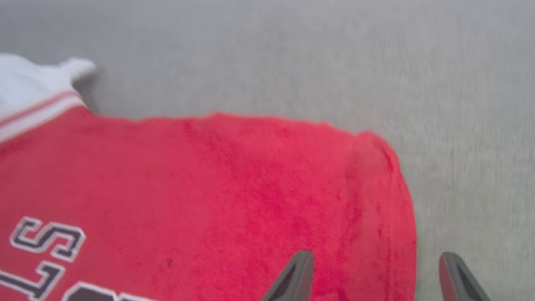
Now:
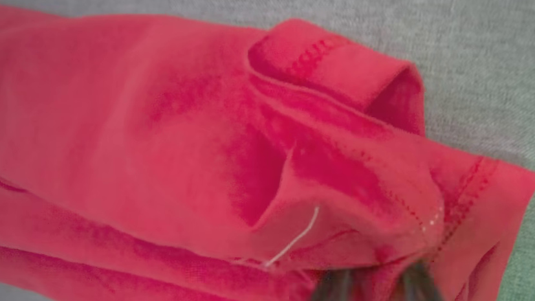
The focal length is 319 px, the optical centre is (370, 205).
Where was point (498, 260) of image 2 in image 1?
out of view
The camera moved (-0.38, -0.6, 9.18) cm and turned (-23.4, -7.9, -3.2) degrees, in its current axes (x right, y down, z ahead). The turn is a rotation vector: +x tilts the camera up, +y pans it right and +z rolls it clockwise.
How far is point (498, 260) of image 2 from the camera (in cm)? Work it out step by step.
Same point in image 1: out of view, so can't triangulate
Estimated depth ≈ 9.7 cm
